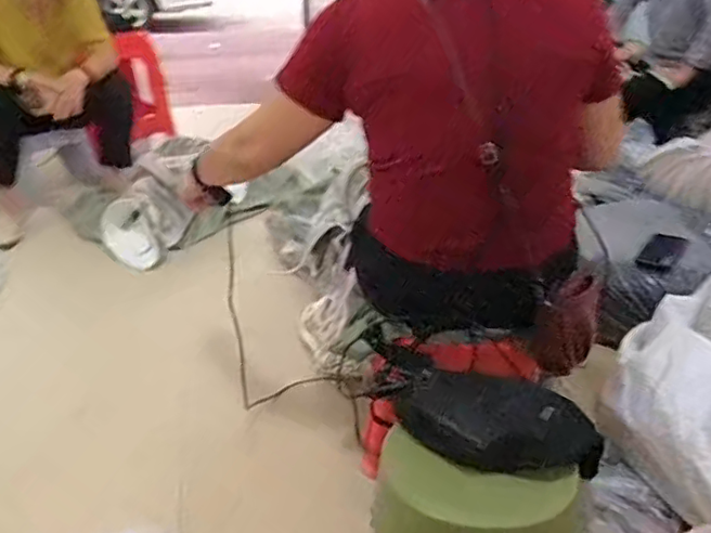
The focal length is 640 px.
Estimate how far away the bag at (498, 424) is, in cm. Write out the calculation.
Edges: (395, 410), (603, 440)
Actual span ≈ 29.3 cm
Span in pixels = √((603 − 395)² + (440 − 410)²) = 210 px
Depth = focal length × actual span / span in pixels = 640 × 29.3 / 210 = 89.3 cm
